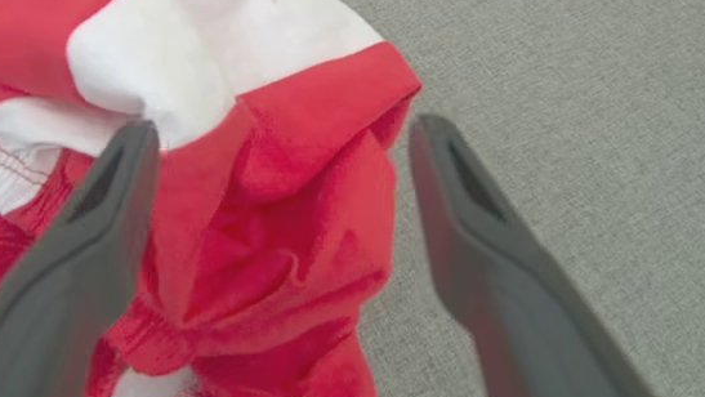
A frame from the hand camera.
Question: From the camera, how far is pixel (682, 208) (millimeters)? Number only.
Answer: 290

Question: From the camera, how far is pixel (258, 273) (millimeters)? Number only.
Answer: 132

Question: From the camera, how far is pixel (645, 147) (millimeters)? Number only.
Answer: 301

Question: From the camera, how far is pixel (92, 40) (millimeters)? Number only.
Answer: 114

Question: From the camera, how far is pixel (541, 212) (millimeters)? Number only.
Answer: 276

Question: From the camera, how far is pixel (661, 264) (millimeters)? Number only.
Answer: 277

